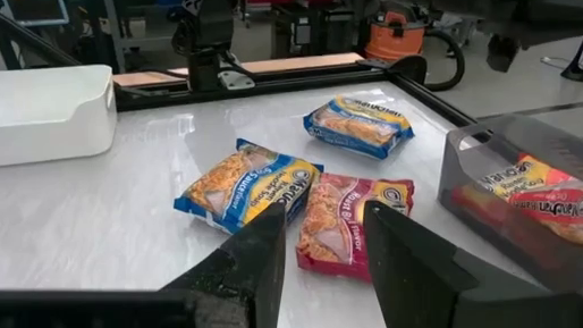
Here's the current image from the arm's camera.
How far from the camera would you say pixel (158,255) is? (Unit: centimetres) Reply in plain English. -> Around 34.6 cm.
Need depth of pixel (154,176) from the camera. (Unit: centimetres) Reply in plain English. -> 44.8 cm from the camera.
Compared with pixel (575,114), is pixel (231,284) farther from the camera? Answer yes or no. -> No
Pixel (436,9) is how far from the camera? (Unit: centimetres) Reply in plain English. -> Close to 29.2 cm.
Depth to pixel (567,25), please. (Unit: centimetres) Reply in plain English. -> About 25.2 cm.
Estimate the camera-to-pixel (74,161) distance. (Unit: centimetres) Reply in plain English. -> Approximately 46.7 cm.
